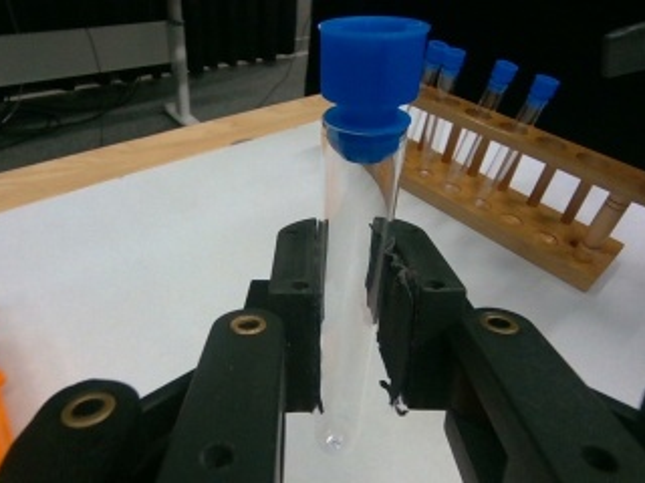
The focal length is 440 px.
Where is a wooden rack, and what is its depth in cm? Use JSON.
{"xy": [569, 246], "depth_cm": 34.2}
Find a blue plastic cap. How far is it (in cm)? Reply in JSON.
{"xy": [502, 71], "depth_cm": 32.4}
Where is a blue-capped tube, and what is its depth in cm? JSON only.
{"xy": [545, 85], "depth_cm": 30.4}
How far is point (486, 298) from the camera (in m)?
0.308
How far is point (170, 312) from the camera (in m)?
0.272
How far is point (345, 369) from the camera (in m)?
0.089
